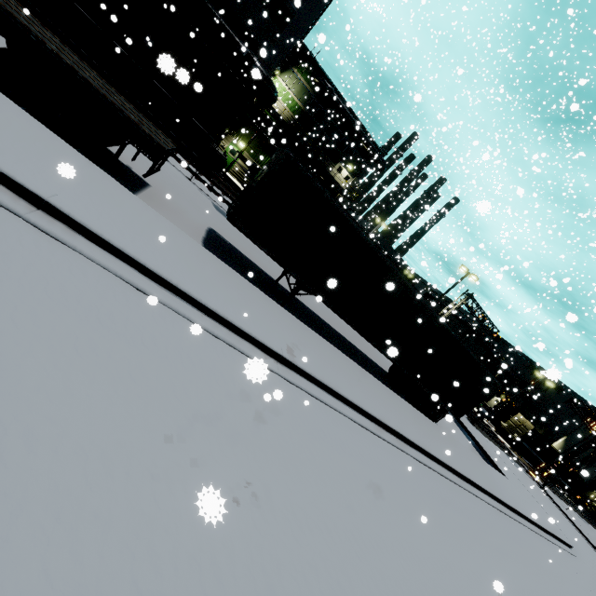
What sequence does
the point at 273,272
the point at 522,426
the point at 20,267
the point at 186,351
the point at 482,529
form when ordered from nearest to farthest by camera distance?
the point at 20,267 < the point at 186,351 < the point at 482,529 < the point at 273,272 < the point at 522,426

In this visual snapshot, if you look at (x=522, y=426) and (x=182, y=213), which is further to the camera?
(x=522, y=426)

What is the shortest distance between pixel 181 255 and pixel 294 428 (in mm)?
4361

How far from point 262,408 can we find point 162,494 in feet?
7.77

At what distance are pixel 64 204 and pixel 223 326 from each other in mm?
3317

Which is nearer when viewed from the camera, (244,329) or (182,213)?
(244,329)

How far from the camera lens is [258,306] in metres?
7.91

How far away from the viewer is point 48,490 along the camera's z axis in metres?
2.32

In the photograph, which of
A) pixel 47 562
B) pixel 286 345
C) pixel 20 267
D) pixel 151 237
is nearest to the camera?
pixel 47 562

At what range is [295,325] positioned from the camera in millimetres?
9156

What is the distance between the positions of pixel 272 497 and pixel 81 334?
315 centimetres

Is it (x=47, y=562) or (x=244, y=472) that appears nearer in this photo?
(x=47, y=562)

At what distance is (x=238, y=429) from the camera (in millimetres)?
4363

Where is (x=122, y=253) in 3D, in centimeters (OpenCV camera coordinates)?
(-300, -75, 509)

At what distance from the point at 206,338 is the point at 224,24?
2076 cm

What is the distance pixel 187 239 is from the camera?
7.65 m

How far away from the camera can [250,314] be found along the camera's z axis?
23.4 ft

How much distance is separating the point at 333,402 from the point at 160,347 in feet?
15.3

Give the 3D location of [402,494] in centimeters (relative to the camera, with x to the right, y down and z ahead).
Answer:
(238, 447, 677)

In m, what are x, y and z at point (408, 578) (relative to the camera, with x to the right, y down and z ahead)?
(1.77, 4.49, 4.77)

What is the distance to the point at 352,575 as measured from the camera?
3.95 meters

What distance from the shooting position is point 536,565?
10523 millimetres

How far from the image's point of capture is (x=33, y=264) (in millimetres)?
3785
